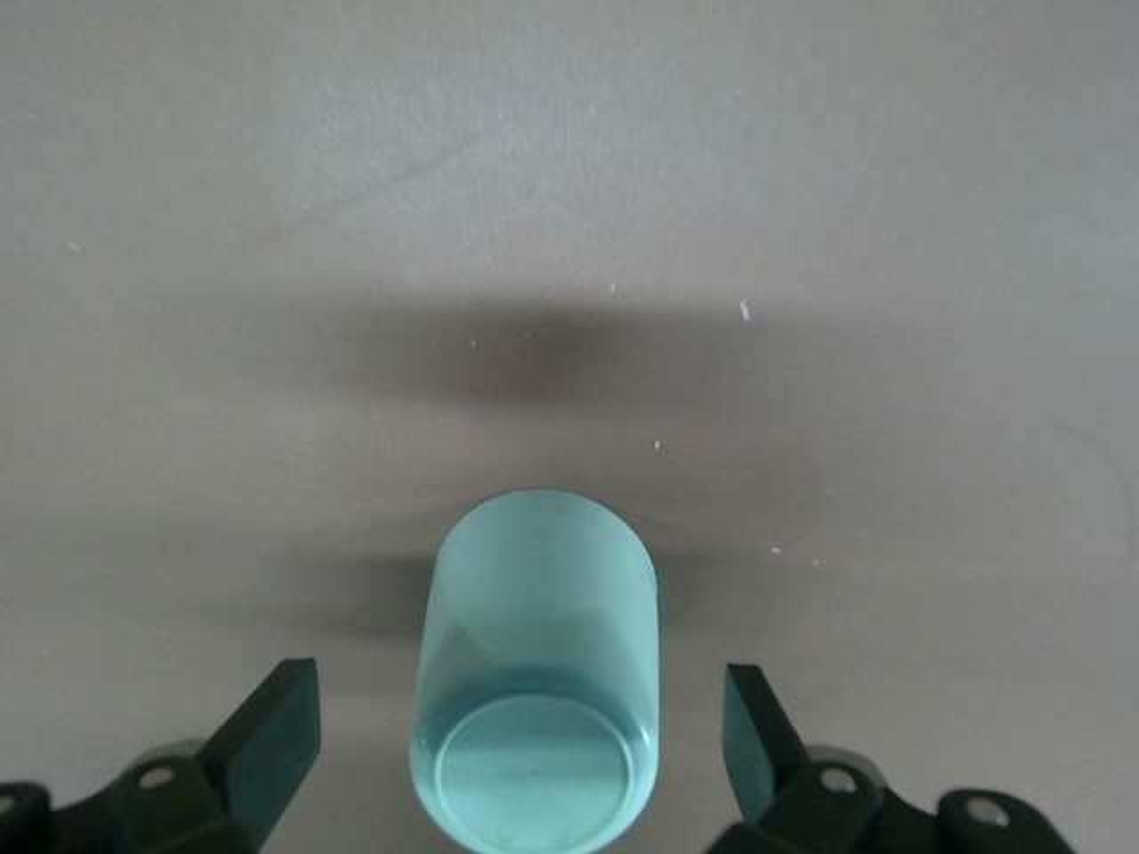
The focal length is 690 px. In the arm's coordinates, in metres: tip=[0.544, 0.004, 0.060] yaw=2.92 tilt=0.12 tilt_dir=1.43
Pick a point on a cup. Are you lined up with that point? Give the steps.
Cup: at (540, 668)
Where the gripper would land: (528, 680)
Error right in the picture ≈ 0.004 m
Error up in the picture ≈ 0.015 m
Picture right, in the arm's axes = (cos(yaw), sin(yaw)) = (cos(2.92), sin(2.92)) = (-0.976, 0.220)
Picture up, in the arm's axes = (-sin(yaw), cos(yaw)) = (-0.220, -0.976)
Move = error right × picture right + error up × picture up = 0.004 × (-0.976, 0.220) + 0.015 × (-0.220, -0.976) = (-0.007, -0.014) m
Target = tip + move = (0.544, 0.004) + (-0.007, -0.014) = (0.537, -0.010) m
Length of the move = √((-0.007)² + (-0.014)²) = 0.016 m
Lined up (within 0.02 m)? 0.016 < 0.02, so yes
